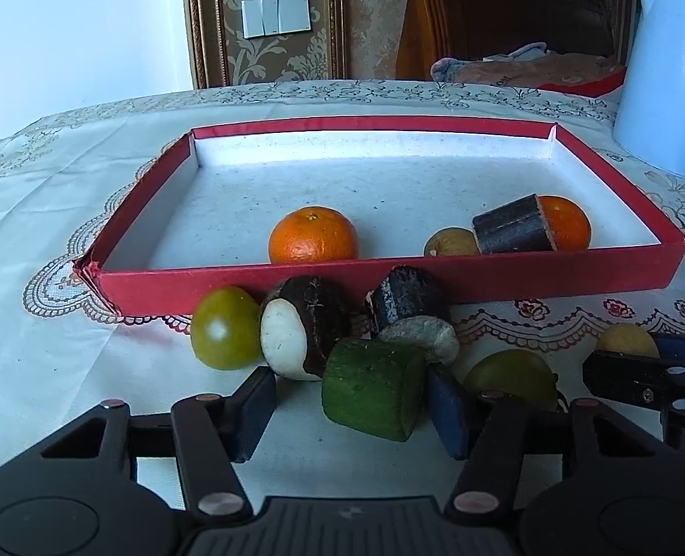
the bench at (6,350) camera range = 18.2 cm
estimated depth of the spot at (638,440) = 7.0 cm
the spot at (365,325) z distance from camera = 18.1 cm
the spot at (259,31) depth estimate = 85.1 cm
further back: the spot at (152,64) or the spot at (566,259) = the spot at (152,64)
